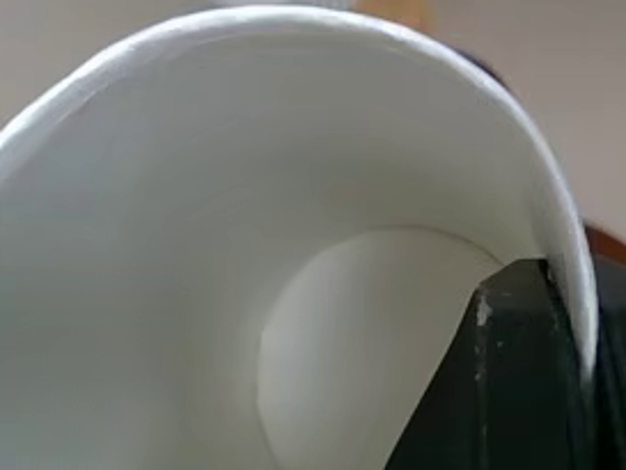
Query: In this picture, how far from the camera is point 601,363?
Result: 6.8cm
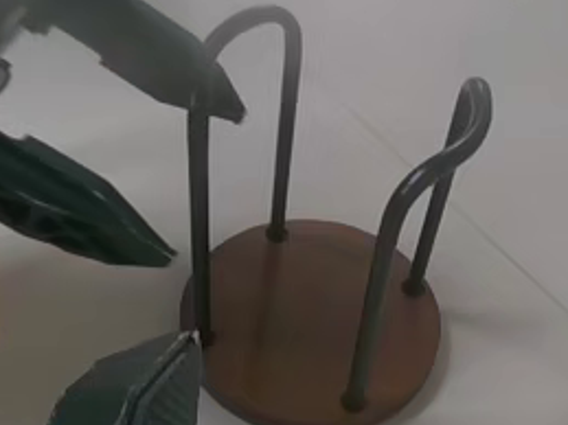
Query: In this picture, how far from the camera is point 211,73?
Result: 29.6cm
